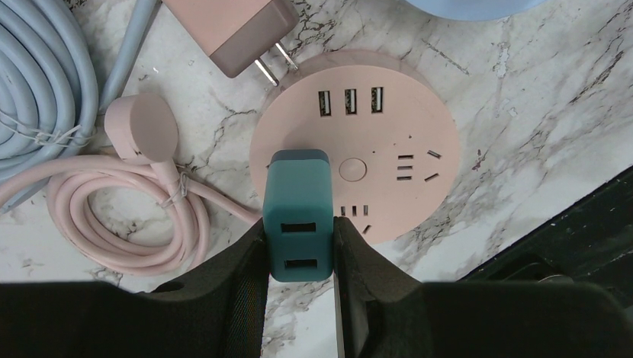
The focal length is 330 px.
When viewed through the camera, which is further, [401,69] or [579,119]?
[579,119]

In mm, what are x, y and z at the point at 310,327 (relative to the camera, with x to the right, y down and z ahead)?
(-6, 134, 297)

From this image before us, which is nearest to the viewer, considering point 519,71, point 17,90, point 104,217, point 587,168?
point 17,90

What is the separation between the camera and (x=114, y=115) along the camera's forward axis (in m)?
0.158

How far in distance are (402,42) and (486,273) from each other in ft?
0.621

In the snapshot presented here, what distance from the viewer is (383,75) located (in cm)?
14.5

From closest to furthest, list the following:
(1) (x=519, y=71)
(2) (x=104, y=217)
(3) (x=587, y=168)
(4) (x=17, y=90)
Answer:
1. (4) (x=17, y=90)
2. (1) (x=519, y=71)
3. (3) (x=587, y=168)
4. (2) (x=104, y=217)

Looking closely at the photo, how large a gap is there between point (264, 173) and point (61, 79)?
101 mm

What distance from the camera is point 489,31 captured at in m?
0.160

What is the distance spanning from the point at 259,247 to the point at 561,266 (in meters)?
0.247

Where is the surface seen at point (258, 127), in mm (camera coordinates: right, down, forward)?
(-28, -25, 160)

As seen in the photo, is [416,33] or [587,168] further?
[587,168]

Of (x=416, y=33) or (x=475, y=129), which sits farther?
(x=475, y=129)

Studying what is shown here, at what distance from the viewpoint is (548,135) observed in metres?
0.189

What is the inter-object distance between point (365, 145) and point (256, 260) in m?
0.082

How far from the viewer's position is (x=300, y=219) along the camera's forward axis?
0.395ft

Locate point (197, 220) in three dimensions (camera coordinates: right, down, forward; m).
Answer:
(-0.078, 0.027, 0.217)

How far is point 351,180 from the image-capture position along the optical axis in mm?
176

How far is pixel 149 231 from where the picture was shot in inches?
9.38

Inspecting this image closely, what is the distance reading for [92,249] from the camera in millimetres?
224

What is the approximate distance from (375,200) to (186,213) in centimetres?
11.5

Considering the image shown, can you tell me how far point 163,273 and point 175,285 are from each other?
182 millimetres

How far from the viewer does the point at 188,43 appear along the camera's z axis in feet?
0.550
